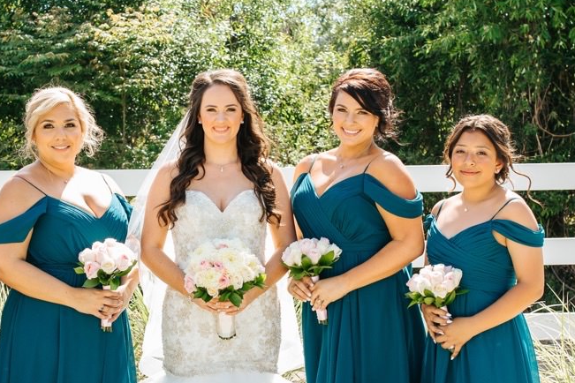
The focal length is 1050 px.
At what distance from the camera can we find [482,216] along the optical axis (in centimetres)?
406

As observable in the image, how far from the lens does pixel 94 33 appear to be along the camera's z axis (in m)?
13.9

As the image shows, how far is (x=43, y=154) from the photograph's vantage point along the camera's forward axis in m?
4.15

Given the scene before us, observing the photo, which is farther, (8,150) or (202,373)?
(8,150)

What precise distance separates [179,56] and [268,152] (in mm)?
9704

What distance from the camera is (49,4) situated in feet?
49.3

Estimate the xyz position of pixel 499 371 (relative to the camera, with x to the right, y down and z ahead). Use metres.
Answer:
(0.79, 0.68, 4.00)

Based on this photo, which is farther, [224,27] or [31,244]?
[224,27]

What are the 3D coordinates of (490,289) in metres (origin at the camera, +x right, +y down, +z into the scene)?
(0.77, 0.37, 4.04)

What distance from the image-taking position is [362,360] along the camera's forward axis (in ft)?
13.9

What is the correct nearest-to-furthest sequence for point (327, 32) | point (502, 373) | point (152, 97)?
point (502, 373), point (152, 97), point (327, 32)

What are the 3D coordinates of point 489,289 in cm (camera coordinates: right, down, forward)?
(76, 37, 404)

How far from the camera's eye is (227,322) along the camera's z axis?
4214 mm

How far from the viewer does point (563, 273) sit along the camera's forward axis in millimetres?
11751

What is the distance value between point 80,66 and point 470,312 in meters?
10.9

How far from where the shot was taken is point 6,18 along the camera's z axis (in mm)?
15169

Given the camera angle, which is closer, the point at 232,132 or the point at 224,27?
the point at 232,132

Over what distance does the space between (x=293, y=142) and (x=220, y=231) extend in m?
10.4

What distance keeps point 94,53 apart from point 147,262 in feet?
34.0

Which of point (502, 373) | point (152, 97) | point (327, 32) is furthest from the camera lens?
point (327, 32)

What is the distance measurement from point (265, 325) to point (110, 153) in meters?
9.96

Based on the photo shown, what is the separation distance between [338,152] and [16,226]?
1375 mm

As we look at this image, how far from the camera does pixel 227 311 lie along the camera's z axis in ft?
13.3
